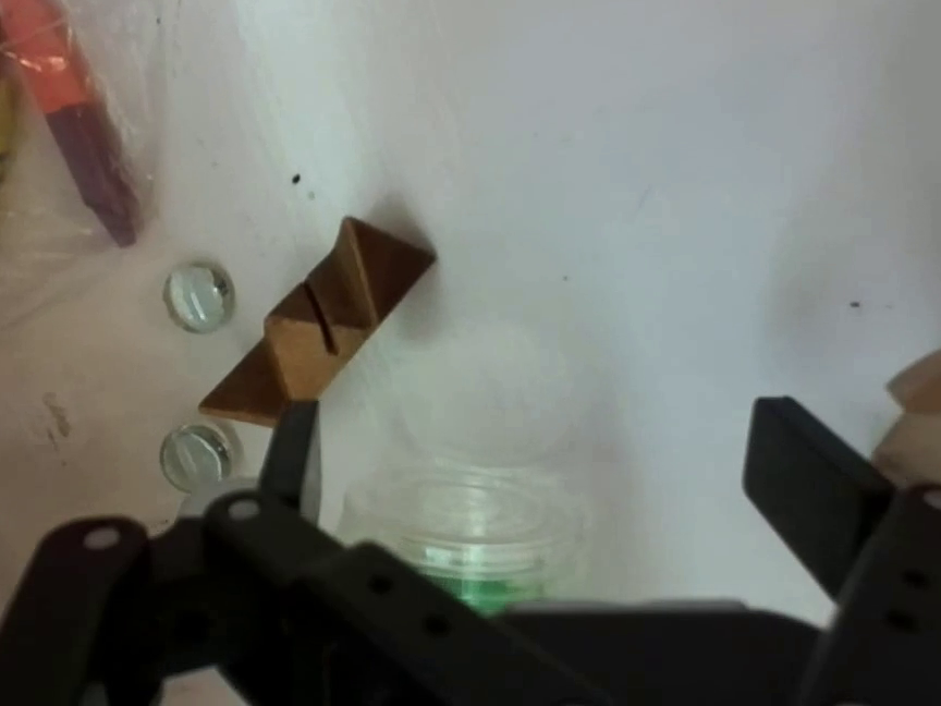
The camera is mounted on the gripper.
[request] Reading the image from left to right, which do you come to first, the carved brown wooden block at pixel (337, 306) or the crayon at pixel (47, 53)?
[reply] The crayon
[request] In the camera image, which way does the gripper travel when it goes straight from the carved brown wooden block at pixel (337, 306) over to the crayon at pixel (47, 53): right or left?
[reply] Left
